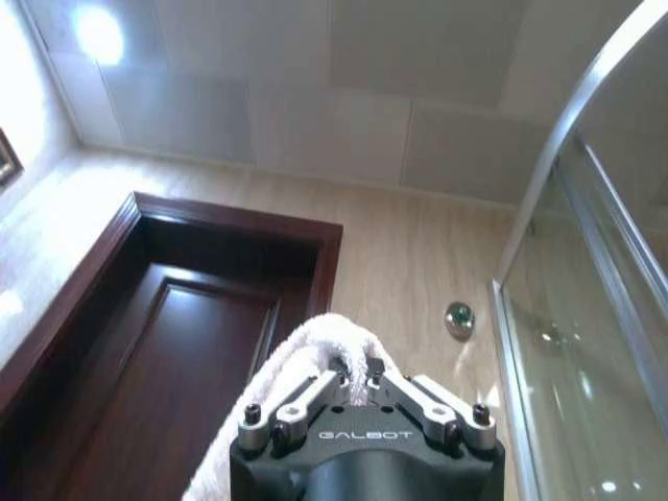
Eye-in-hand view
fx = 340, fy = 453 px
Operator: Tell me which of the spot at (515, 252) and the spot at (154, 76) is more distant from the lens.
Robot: The spot at (154, 76).
